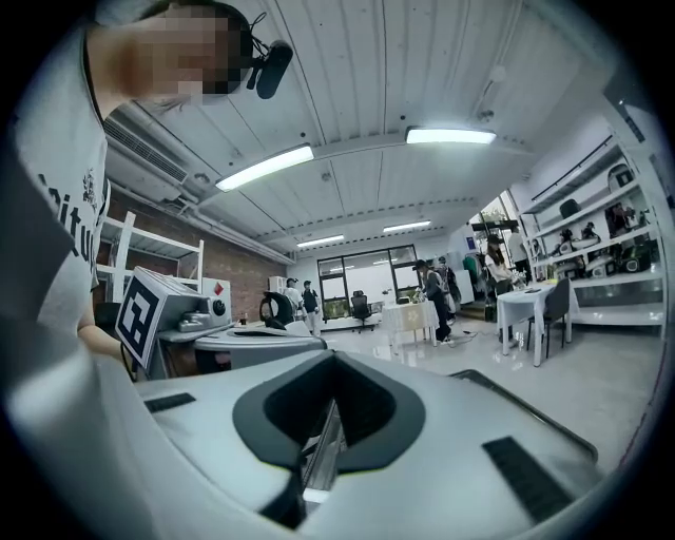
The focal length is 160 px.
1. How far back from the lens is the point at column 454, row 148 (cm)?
146.6 cm from the camera.
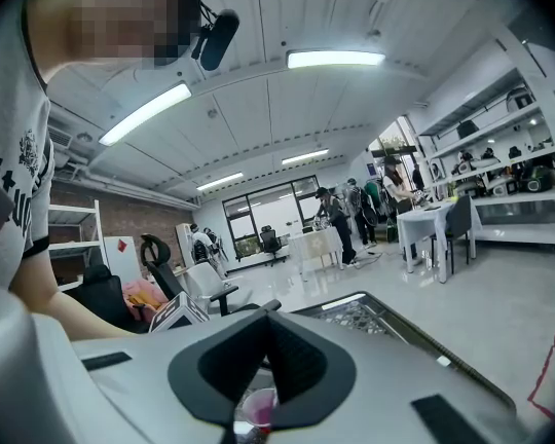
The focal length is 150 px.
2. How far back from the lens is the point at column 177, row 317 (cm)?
13.1 cm from the camera.
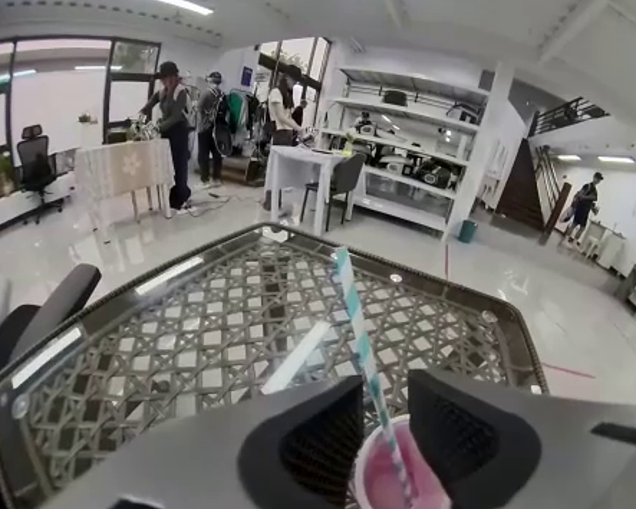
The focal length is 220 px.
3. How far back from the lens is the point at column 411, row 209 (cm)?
248.7 cm from the camera.
